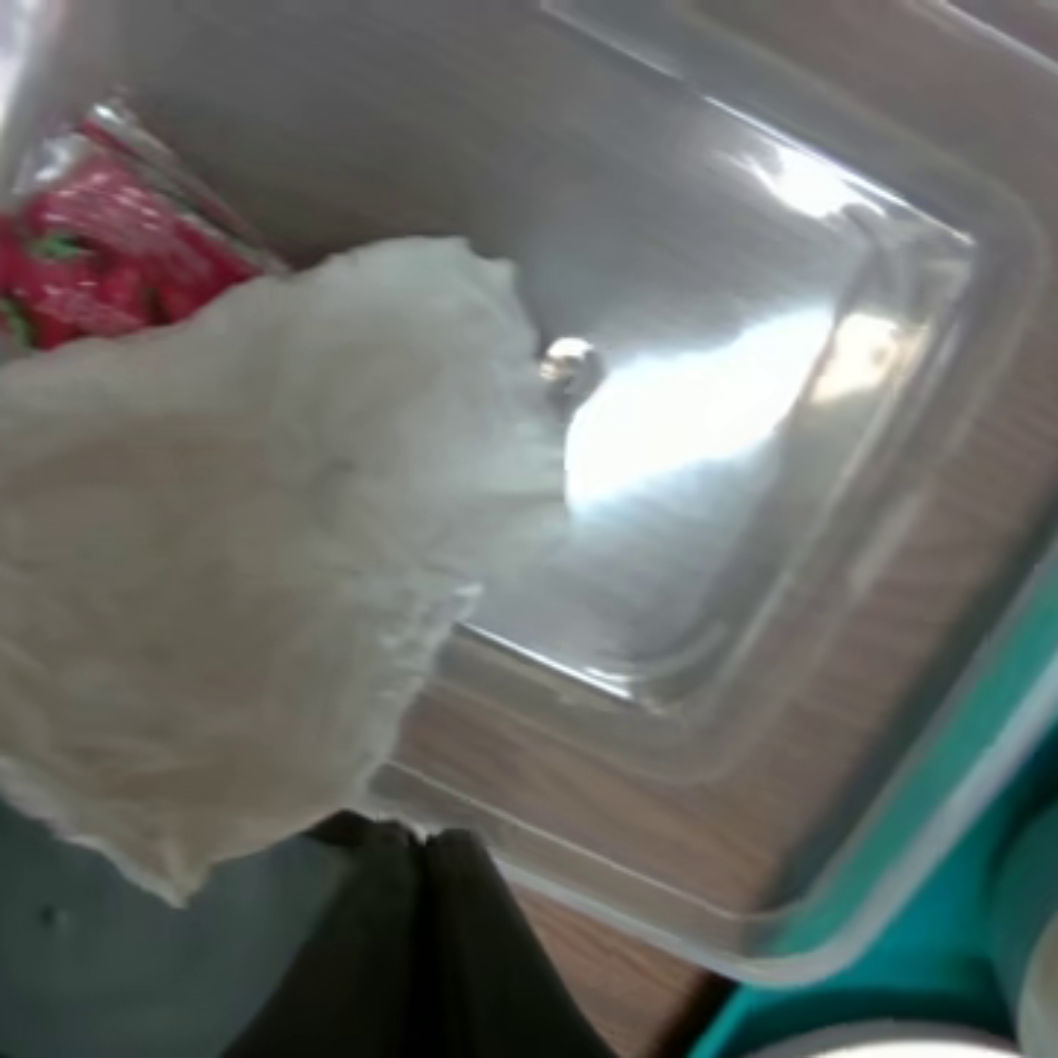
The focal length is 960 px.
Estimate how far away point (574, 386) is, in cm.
27.0
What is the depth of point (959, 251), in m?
0.25
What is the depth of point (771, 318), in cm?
26.3
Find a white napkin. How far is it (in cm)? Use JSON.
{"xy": [327, 421], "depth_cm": 21.1}
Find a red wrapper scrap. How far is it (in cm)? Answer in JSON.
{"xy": [119, 248], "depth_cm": 24.7}
